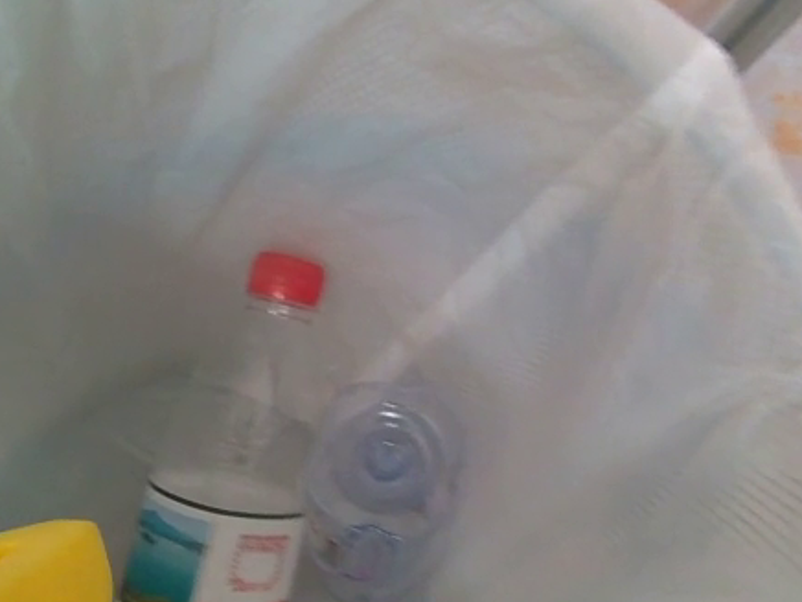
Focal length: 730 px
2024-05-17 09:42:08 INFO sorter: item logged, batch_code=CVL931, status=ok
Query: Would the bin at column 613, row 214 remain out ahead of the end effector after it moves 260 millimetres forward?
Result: Nope
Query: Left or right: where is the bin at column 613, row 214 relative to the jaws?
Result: Aligning the TCP with the bin at column 613, row 214 requires a shift to the right.
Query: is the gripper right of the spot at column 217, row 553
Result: Yep
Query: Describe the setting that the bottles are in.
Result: They are inside what looks like a bin lined with a whitish, translucent plastic bag.
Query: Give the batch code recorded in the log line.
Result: CVL931
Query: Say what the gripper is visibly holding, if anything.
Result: Nothing that can be seen
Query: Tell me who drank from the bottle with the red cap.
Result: I can't tell from the photo who drank from it.
